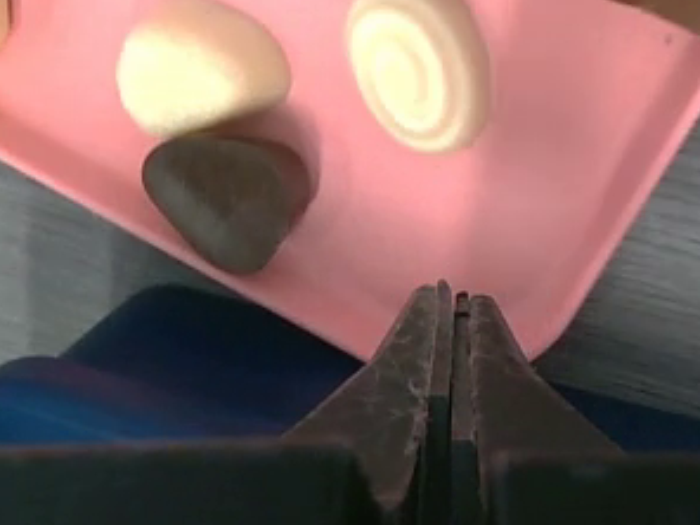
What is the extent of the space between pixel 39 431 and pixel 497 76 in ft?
0.37

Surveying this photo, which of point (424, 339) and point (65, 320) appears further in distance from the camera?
point (65, 320)

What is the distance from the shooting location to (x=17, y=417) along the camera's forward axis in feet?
0.62

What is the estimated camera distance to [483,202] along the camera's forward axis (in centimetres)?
19.8

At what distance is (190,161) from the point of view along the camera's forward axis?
0.20 metres

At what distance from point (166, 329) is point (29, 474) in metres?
0.19

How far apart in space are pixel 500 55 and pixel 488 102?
0.033 ft

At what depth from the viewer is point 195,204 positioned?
20.1cm

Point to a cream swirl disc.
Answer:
(417, 57)

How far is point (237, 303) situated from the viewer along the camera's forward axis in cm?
23.3

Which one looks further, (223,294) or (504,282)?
(223,294)

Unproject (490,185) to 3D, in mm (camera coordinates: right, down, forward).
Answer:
(30, -16, 196)

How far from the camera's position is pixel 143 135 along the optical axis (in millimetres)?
221

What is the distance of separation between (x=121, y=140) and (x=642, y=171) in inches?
4.74

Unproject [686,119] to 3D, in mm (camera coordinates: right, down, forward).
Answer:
(63, -27, 165)

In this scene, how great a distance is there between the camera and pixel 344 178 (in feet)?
0.68

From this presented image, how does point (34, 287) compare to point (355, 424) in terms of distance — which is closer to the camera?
point (355, 424)

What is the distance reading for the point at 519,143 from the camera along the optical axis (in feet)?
0.62
